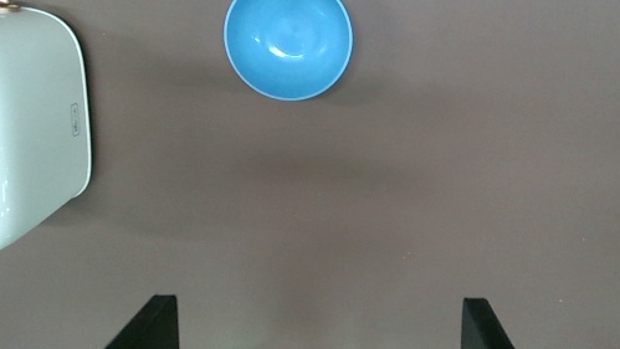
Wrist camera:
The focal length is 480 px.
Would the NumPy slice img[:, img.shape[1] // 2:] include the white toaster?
no
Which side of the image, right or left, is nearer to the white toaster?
left
